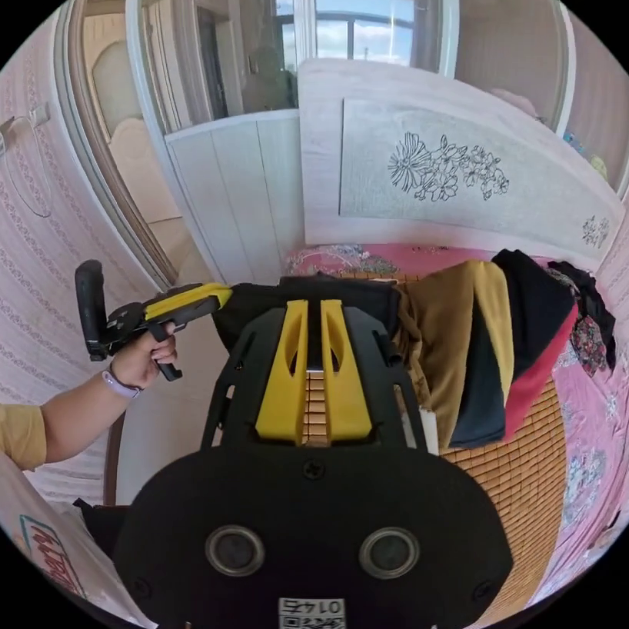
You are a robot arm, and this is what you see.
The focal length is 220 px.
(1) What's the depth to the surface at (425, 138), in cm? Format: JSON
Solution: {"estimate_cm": 35}
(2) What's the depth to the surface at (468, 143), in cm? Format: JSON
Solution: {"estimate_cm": 34}
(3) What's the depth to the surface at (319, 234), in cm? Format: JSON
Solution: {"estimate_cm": 60}
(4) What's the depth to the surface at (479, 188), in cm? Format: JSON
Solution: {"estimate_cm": 42}
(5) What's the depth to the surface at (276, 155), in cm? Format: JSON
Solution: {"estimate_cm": 51}
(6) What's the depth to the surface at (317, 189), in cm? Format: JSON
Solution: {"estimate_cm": 49}
